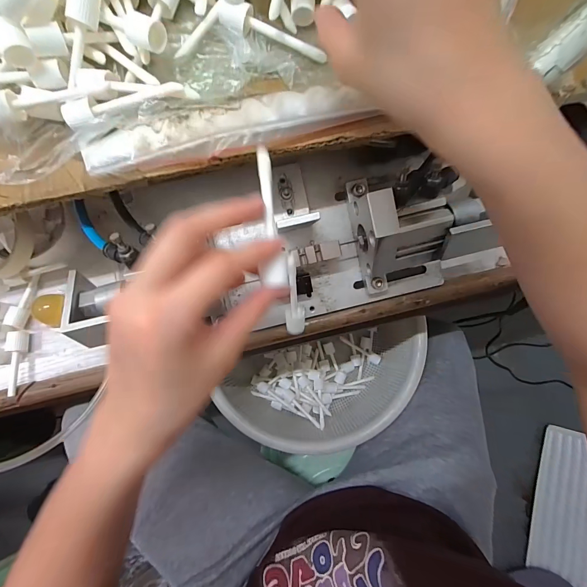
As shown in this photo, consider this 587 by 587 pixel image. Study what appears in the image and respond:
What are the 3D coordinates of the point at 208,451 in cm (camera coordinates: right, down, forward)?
(-11.0, 20.4, 41.1)

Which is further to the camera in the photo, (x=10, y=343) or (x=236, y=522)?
(x=236, y=522)

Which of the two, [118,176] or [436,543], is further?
[436,543]

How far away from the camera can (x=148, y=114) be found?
8.65 inches

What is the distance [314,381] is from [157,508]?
0.286 metres

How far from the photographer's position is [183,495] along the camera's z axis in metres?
0.376

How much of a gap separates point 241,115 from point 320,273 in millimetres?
158

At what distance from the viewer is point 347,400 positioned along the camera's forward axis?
58.5 centimetres

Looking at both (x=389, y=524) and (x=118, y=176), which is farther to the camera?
(x=389, y=524)

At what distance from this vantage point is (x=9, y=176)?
21.3 cm

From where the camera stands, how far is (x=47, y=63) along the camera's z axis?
219 millimetres

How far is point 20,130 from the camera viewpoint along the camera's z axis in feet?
0.762

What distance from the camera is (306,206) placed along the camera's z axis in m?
0.309

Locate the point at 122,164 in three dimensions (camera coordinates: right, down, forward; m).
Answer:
(-0.120, -0.090, 0.223)

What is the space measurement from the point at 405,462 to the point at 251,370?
29.2cm

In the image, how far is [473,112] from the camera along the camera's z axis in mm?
144

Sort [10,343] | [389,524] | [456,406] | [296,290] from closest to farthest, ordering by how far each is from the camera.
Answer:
[296,290], [10,343], [389,524], [456,406]

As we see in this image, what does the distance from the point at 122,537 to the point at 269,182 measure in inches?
10.93

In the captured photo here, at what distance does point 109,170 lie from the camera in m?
0.224

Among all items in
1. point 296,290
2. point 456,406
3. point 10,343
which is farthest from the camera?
point 456,406

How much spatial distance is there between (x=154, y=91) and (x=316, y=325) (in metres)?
0.240

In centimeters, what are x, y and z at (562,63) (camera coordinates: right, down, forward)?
(18.9, -16.2, 22.5)

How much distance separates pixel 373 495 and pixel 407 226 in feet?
1.083
